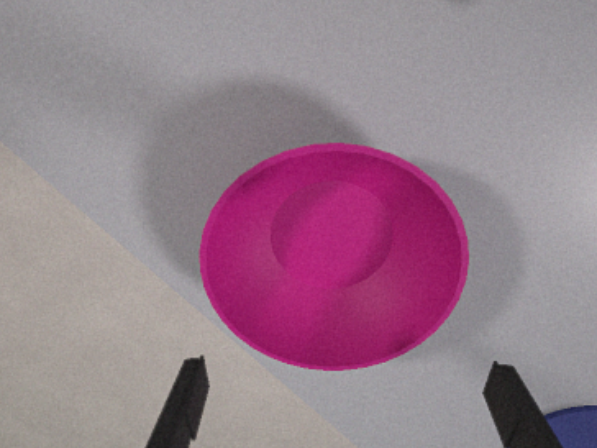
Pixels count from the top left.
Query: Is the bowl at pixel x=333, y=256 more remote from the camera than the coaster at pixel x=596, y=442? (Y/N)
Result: N.
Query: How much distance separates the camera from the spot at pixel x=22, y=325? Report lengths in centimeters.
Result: 26.4 cm.
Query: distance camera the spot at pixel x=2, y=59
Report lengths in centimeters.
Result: 19.2 cm.
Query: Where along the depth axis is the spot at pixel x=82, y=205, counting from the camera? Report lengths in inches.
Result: 8.7 in.
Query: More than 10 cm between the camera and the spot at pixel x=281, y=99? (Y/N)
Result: Y.
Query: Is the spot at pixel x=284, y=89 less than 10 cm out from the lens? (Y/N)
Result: N.
